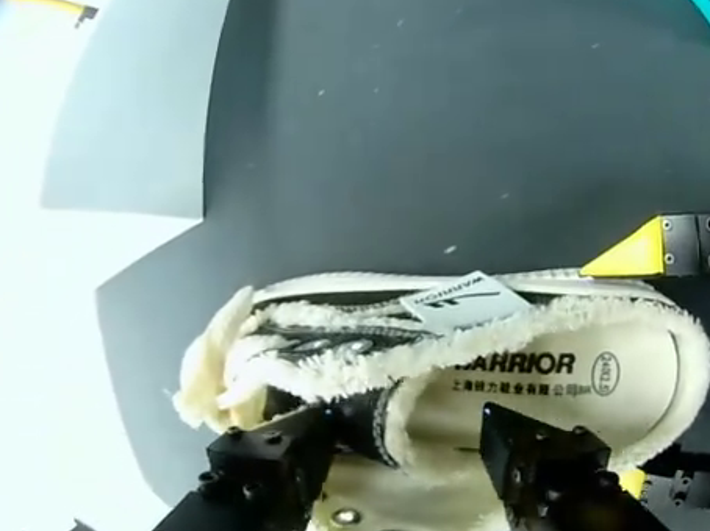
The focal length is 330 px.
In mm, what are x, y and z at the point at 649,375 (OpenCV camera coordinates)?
(107, 39, 80)

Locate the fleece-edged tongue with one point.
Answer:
(394, 416)

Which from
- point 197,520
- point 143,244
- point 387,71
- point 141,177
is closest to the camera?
point 197,520

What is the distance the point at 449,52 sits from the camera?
0.506ft

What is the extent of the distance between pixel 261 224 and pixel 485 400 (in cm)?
17.2

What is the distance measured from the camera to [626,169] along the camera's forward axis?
0.111 meters

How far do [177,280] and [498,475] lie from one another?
28.6cm

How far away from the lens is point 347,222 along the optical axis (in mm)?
182

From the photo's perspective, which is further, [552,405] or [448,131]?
[448,131]

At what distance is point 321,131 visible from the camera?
19.4 centimetres

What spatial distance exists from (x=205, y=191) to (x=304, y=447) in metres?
0.230

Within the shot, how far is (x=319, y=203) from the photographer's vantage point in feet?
0.631

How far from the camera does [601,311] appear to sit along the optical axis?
0.259ft

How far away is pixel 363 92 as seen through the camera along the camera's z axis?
18.0 centimetres

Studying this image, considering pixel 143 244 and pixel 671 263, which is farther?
pixel 143 244

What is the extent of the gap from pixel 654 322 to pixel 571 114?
0.106 m

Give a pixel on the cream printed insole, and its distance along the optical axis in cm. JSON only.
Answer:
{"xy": [587, 369], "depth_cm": 9.8}

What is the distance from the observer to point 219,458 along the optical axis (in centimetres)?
7.1

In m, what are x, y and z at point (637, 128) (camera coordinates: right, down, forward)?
(0.131, -0.072, 0.106)
